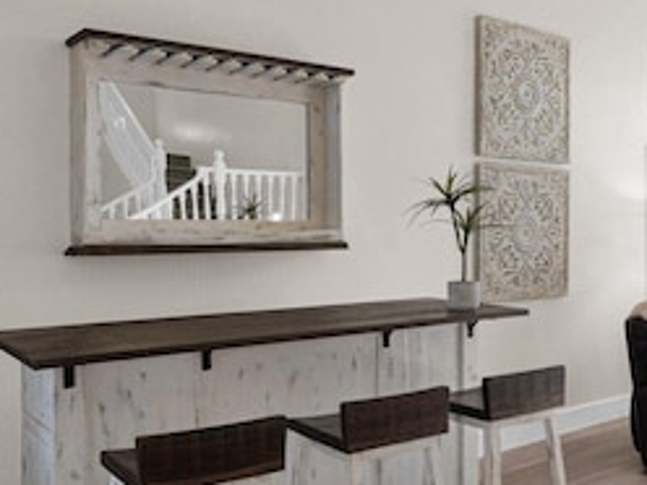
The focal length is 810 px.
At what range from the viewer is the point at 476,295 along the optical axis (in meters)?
3.22

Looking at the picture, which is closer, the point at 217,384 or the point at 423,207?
the point at 217,384

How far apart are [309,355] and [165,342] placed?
68 cm

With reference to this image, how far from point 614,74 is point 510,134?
1212 millimetres

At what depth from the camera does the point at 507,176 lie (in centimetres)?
477

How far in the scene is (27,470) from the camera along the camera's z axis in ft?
9.13

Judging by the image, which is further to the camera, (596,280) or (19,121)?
(596,280)

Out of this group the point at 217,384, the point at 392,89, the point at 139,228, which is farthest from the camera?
the point at 392,89

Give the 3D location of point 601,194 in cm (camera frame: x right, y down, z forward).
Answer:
(193, -33, 534)

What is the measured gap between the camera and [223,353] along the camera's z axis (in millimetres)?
2881

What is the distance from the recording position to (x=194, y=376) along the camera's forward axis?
2818mm

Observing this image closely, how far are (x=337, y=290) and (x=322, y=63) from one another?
1137mm

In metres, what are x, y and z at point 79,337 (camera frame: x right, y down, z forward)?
(-0.75, 0.30, 2.70)

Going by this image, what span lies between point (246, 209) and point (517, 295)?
1.91 metres

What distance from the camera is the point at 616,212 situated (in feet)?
17.8

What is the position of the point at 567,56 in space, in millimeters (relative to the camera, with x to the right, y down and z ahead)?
(1601, -1221, 5070)

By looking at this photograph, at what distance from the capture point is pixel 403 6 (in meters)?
4.33

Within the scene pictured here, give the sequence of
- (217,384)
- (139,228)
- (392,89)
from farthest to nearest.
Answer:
(392,89) → (139,228) → (217,384)

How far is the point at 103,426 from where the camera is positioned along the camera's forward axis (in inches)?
104

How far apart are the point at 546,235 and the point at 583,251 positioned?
45 centimetres

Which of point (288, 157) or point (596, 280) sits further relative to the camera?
point (596, 280)

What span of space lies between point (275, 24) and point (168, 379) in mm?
1883

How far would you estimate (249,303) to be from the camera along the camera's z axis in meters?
3.84
